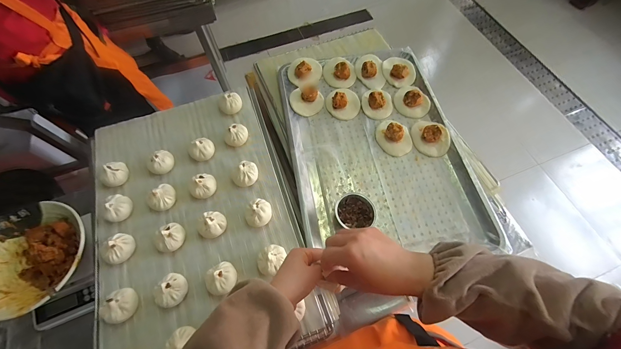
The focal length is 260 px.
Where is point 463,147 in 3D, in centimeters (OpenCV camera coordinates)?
(36.5, -6.4, 62.6)

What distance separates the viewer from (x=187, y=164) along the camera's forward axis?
23.62 inches

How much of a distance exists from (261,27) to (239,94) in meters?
1.732

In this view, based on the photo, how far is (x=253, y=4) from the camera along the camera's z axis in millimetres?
1982

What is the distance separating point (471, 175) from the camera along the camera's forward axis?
0.582 m

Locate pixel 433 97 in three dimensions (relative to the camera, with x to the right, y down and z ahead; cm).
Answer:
(31.3, -19.5, 66.3)

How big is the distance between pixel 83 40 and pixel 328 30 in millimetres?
1496

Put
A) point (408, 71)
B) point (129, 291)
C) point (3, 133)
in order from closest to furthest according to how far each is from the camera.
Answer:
point (129, 291), point (408, 71), point (3, 133)

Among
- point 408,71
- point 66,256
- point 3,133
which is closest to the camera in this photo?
point 66,256

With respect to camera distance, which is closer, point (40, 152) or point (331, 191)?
point (331, 191)

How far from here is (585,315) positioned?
249 mm

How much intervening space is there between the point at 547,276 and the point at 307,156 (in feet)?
1.465

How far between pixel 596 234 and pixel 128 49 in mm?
2860

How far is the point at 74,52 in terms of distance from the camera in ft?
2.231

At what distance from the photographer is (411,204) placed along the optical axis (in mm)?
572

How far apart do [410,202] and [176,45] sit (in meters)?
1.747

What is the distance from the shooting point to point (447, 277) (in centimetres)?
28.0

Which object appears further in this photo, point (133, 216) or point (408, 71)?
point (408, 71)

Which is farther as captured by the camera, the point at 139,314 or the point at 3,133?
the point at 3,133

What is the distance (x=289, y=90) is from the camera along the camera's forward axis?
2.240 ft

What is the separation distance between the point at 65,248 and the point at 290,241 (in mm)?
466

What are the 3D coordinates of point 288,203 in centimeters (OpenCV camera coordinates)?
(-4.8, 6.4, 56.9)

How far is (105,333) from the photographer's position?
0.462 meters
